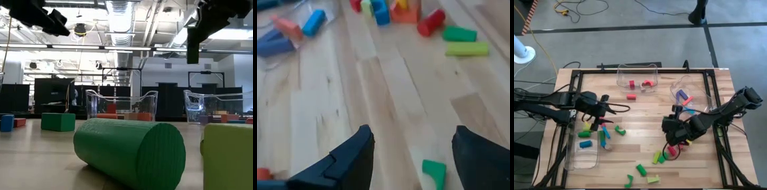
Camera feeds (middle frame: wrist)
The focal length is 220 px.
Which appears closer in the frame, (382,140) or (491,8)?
(382,140)

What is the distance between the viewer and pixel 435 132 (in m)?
0.316

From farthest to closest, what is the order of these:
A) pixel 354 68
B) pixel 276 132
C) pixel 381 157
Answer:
pixel 354 68 > pixel 276 132 > pixel 381 157

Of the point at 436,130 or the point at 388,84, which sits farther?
the point at 388,84

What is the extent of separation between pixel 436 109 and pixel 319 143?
18.9cm

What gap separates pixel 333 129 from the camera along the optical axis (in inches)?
13.69

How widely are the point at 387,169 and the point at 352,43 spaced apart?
0.913 feet

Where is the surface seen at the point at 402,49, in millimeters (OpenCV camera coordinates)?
(37, -89, 429)

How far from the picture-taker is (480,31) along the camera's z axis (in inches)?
16.67

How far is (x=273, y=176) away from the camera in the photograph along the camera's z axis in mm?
317

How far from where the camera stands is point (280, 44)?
46.1 centimetres

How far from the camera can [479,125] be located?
311 mm

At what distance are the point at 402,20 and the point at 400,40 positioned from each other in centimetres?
5.7

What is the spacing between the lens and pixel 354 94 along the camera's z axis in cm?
38.2

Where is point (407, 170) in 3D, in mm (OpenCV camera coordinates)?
(33, 102, 291)

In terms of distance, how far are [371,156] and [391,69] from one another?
317 millimetres

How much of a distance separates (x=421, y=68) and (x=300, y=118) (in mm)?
229

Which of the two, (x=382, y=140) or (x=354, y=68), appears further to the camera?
(x=354, y=68)

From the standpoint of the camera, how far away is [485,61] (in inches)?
14.86

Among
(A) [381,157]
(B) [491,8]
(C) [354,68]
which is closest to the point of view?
(A) [381,157]

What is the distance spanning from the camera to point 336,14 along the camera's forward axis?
0.535 metres

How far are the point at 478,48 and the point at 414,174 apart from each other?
0.816ft

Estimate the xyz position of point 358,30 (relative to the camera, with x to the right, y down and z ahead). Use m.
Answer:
(-0.056, -0.143, 0.487)
